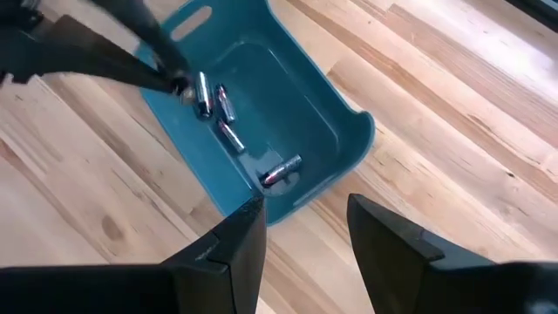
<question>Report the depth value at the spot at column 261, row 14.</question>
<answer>29.2 centimeters.</answer>
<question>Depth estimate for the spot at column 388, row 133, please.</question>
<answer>30.1 centimeters.</answer>
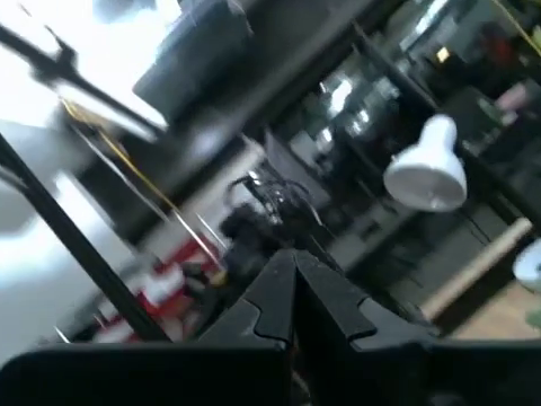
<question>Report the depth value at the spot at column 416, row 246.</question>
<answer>317.1 centimeters.</answer>
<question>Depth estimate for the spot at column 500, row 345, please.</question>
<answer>3.5 centimeters.</answer>
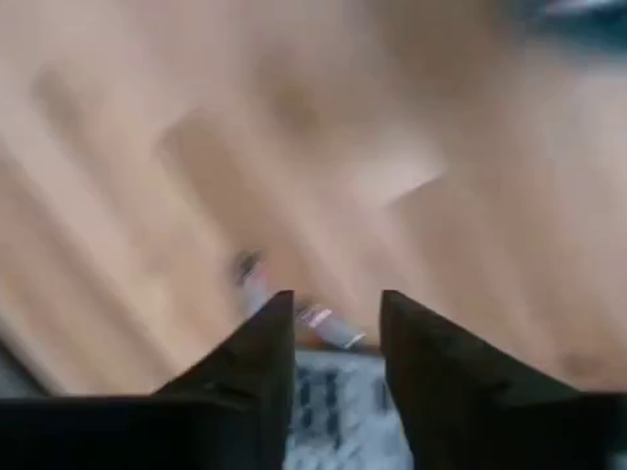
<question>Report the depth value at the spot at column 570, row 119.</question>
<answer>23.4 centimeters.</answer>
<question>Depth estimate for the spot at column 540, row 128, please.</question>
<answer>23.7 centimeters.</answer>
